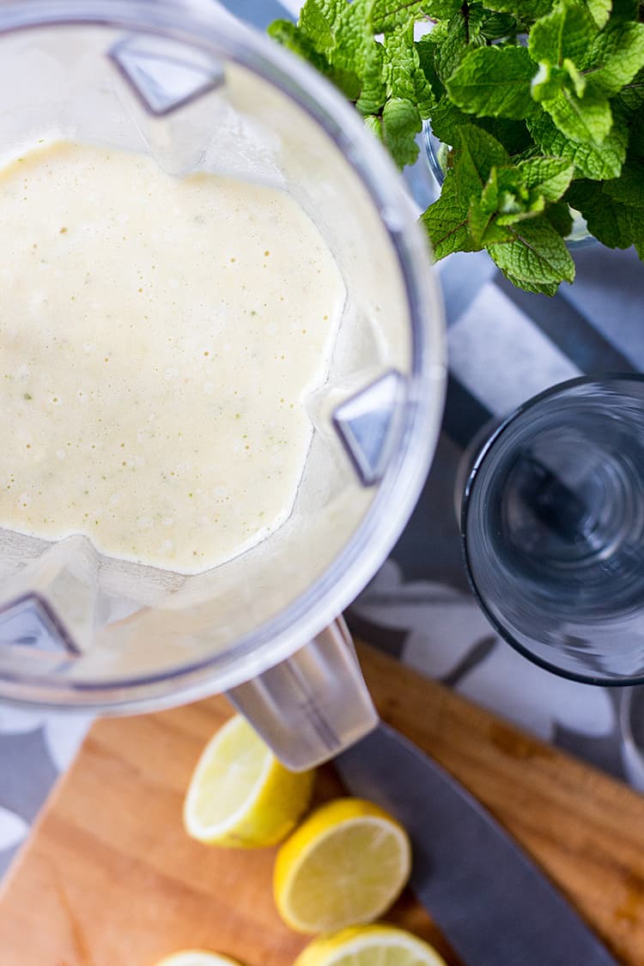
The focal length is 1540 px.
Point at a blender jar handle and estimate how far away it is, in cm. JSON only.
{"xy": [311, 701], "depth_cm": 49.0}
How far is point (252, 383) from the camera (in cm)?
47.2
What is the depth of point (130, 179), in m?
0.475
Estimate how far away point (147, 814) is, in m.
0.599
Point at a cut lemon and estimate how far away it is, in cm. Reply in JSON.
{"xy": [341, 866], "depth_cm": 57.9}
